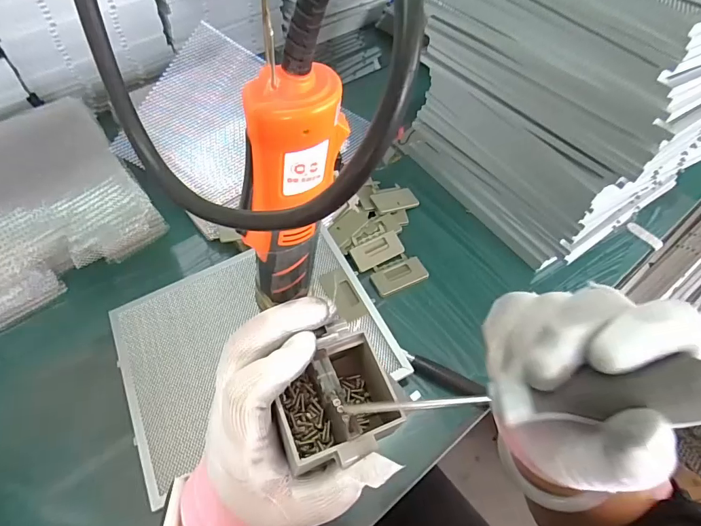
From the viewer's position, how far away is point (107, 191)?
0.573 metres

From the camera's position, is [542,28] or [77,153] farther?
[77,153]

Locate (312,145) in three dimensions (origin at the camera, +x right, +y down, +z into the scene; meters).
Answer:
(-0.016, -0.049, 0.175)

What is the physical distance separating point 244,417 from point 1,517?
2.217ft

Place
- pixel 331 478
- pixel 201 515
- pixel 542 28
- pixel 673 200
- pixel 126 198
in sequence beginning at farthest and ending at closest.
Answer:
pixel 673 200 > pixel 126 198 > pixel 542 28 > pixel 201 515 > pixel 331 478

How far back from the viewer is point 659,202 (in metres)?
1.001

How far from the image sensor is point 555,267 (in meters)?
0.659

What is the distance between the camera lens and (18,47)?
717mm

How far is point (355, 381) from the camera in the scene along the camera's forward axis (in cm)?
26.3

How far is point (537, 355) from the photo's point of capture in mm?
179

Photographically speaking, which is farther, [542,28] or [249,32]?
[249,32]

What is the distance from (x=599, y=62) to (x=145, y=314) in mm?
640

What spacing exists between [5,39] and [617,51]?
2.934 feet

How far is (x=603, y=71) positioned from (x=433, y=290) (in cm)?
57.0

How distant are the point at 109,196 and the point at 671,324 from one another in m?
0.617

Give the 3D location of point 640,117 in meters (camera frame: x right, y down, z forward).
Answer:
(0.285, -0.142, 0.414)

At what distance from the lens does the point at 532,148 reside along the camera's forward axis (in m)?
0.575

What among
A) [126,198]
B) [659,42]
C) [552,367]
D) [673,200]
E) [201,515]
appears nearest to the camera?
[552,367]

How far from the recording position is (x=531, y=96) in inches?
20.72

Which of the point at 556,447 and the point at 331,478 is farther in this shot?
the point at 331,478

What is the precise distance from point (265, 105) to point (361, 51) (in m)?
1.125

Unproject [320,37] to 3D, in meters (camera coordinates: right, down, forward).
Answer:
(-0.072, -0.550, 1.026)

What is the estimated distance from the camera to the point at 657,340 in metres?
0.167
